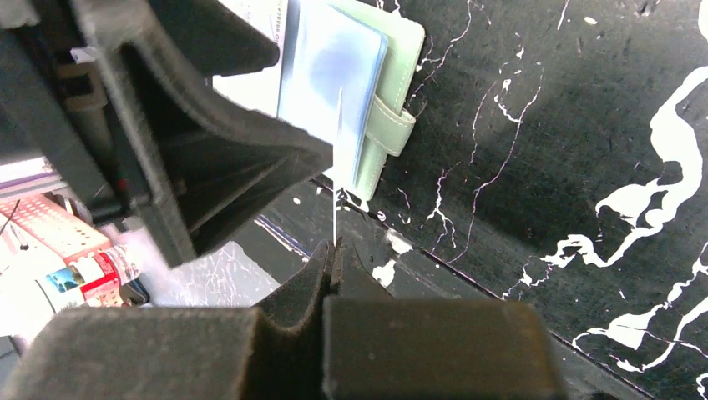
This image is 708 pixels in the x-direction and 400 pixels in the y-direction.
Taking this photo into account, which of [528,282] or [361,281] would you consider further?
[528,282]

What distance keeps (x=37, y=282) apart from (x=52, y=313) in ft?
0.164

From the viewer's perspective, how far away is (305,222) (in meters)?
0.284

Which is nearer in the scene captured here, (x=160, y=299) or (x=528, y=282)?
(x=528, y=282)

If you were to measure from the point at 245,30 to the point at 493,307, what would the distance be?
7.31 inches

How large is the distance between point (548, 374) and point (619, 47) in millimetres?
148

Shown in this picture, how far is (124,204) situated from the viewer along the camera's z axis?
0.415 ft

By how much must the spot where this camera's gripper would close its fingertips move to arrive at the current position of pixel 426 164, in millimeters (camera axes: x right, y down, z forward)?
(47, -39, 48)

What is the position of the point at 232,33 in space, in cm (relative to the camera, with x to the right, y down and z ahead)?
(-6.0, -8.3, 17.6)

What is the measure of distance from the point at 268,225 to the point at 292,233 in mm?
26

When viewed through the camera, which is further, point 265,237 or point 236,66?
point 265,237

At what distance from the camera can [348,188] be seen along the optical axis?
23.4 centimetres

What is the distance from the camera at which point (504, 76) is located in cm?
15.7

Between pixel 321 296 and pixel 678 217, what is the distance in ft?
0.467

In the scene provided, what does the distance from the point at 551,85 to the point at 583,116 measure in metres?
0.018

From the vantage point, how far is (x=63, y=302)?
20.52 inches

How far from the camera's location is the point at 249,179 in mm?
134

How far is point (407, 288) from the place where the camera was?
24.0cm

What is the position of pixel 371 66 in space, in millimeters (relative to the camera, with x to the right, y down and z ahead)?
(9, -70, 183)

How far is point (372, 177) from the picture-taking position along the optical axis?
221 mm

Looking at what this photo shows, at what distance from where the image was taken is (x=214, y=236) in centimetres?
14.2

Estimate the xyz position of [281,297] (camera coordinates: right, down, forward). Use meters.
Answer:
(-0.017, 0.022, 0.084)

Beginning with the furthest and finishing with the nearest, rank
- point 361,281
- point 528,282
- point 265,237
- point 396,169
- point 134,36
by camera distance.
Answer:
1. point 265,237
2. point 396,169
3. point 528,282
4. point 361,281
5. point 134,36

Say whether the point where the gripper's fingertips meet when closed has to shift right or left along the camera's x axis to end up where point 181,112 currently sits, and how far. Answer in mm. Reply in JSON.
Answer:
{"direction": "left", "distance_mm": 40}

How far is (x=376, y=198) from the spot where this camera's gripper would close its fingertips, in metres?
0.084

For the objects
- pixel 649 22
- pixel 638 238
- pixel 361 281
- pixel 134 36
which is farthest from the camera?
pixel 638 238

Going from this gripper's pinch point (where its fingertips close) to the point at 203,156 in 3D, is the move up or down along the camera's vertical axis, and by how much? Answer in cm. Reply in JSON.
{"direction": "up", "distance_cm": 3.3}
